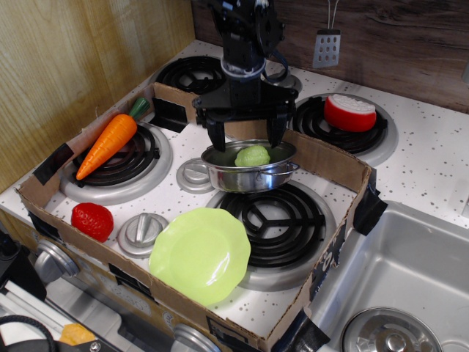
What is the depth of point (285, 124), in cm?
44.5
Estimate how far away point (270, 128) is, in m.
0.47
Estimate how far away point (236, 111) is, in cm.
44.5
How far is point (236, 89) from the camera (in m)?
0.41
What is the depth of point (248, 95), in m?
0.41
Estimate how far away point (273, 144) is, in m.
0.47
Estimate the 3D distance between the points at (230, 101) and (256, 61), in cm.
5.8
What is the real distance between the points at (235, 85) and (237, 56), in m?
0.03
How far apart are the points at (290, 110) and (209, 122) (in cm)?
8.2
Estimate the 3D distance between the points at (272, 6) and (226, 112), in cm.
12.5
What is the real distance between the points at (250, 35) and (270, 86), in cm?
8.4
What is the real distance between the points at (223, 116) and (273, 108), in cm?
5.1
